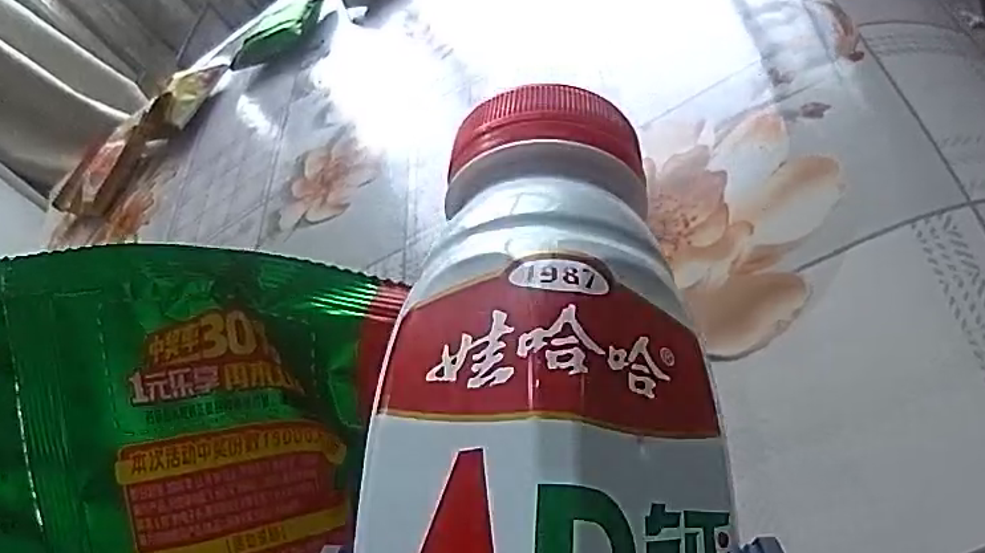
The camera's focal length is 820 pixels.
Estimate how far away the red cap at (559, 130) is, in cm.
15.9
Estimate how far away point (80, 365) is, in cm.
16.7
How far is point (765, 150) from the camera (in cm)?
26.1
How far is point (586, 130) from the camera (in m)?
0.148
